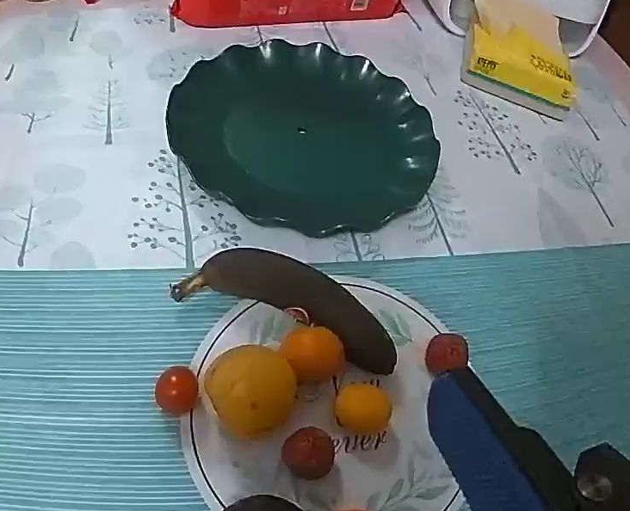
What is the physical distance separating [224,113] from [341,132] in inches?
4.27

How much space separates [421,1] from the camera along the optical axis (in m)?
0.686

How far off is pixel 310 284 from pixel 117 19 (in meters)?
0.421

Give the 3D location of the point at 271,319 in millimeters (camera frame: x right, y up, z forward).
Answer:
(-29, -44, 365)

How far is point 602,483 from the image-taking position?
0.076 metres

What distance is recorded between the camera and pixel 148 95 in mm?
475

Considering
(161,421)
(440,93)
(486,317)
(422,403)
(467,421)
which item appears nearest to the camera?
(467,421)

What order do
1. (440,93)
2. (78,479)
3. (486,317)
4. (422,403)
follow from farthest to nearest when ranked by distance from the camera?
1. (440,93)
2. (486,317)
3. (422,403)
4. (78,479)

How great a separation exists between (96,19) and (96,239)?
33.3 centimetres

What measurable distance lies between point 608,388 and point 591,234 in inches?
6.29

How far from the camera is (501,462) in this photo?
8.8cm

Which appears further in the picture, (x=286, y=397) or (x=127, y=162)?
(x=127, y=162)

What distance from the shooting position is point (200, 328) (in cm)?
35.0

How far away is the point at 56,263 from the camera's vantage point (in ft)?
1.162

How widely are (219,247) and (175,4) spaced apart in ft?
1.136

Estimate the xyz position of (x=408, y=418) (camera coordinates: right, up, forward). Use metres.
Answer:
(0.066, -0.108, 0.341)

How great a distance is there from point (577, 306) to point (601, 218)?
0.414 ft

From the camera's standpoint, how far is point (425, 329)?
382 mm

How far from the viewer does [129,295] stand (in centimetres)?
35.3

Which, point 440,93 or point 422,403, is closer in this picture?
point 422,403

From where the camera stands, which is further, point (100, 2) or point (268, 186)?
point (100, 2)

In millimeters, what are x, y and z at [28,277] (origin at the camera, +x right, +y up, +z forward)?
(-205, -18, 342)

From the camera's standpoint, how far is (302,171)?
443 millimetres
